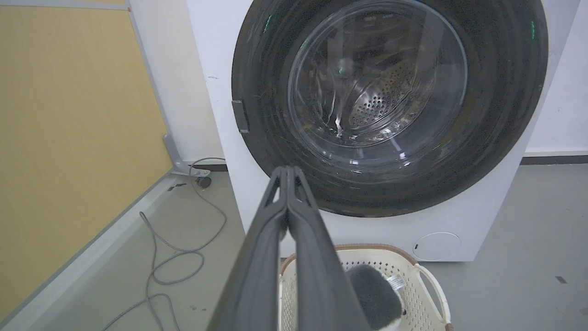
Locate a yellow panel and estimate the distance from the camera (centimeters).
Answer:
(69, 137), 68.7 centimeters

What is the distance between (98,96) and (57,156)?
0.809 feet

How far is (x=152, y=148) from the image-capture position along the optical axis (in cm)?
101.4

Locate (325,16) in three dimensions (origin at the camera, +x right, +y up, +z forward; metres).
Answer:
(0.052, 0.226, 0.350)

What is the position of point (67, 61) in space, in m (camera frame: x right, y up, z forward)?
(-0.712, 0.311, 0.670)

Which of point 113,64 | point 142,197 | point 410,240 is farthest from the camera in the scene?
point 142,197

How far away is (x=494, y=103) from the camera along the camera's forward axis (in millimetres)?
354

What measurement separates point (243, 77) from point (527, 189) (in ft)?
3.722

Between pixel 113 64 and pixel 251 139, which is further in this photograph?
pixel 113 64

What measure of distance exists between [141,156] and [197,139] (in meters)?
0.263

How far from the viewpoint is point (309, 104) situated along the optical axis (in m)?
0.466

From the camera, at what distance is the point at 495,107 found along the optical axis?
0.357 metres

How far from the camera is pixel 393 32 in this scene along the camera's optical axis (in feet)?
1.233

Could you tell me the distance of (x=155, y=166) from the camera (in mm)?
1032

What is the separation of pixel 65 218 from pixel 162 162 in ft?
1.460

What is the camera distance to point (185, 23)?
2.911 ft

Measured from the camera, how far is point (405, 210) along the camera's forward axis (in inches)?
18.54

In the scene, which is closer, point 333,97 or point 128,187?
point 333,97
